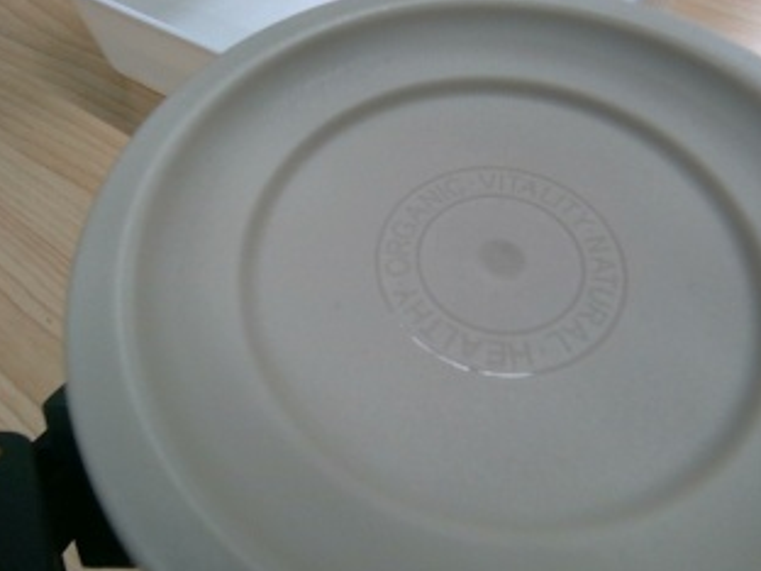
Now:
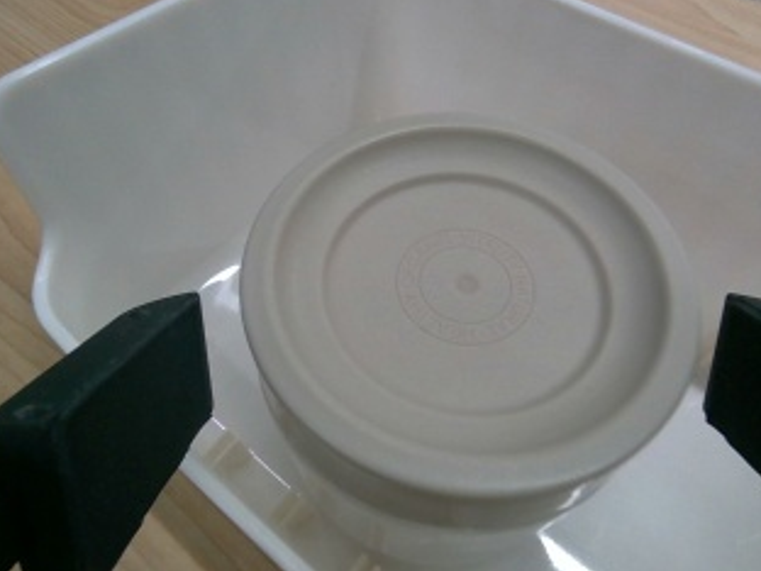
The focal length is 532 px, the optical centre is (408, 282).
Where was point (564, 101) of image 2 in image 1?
out of view
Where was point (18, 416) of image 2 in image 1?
on the gripper
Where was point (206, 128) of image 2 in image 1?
out of view
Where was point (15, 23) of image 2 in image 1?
out of view
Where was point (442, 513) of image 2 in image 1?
out of view
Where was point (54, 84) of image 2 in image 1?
out of view
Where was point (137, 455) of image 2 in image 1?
on the gripper
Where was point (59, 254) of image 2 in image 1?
out of view
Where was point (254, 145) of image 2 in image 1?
out of view
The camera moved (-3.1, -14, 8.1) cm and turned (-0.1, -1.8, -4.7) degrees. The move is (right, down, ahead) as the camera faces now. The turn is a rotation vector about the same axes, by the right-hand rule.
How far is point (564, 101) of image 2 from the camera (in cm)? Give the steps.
Match in image 1: out of view, so can't triangulate
Estimated depth ~ 16.3 cm
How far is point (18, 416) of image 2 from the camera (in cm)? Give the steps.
Match in image 1: it moves with the camera, so can't triangulate
Estimated depth ~ 5.6 cm
